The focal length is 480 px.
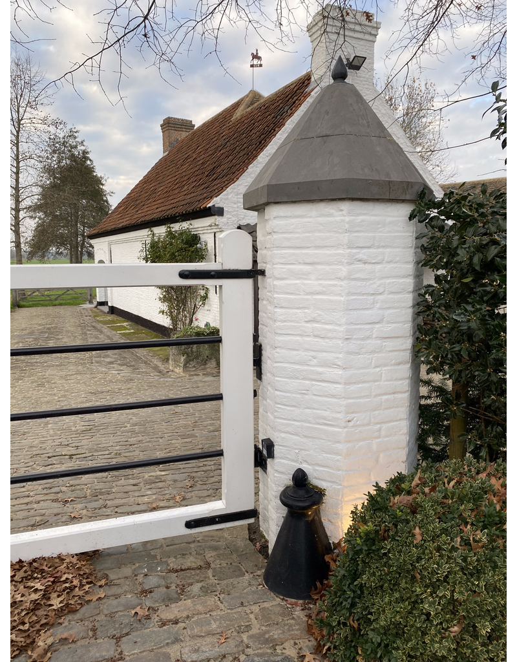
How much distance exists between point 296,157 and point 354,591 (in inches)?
83.5

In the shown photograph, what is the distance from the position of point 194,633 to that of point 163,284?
5.68 ft

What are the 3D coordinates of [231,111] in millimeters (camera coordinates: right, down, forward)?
(-837, -6688, 14672)

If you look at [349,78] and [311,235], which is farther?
[349,78]

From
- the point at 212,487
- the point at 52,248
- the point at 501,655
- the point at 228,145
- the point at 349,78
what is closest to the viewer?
the point at 501,655

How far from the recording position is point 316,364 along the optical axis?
2590mm

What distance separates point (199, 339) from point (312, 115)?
1428mm

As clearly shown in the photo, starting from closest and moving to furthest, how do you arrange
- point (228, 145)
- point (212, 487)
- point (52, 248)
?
point (212, 487)
point (228, 145)
point (52, 248)

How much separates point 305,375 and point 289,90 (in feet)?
33.8

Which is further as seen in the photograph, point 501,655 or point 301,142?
point 301,142

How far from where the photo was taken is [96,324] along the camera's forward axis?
16891 millimetres

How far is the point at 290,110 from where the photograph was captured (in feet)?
32.8

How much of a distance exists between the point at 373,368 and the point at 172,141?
19.0 meters

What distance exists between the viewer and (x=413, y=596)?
1774 mm

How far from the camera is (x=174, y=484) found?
13.8ft

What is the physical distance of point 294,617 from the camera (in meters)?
2.36

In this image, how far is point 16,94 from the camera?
1864 centimetres

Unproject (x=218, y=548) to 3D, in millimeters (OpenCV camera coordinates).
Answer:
(-247, 1349, 2986)

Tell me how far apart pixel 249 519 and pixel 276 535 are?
1.17 feet

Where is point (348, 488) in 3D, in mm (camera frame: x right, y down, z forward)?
(491, 858, 2623)

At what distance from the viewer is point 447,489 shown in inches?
79.0

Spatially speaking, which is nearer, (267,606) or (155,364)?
(267,606)

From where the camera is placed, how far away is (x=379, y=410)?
2.63 metres
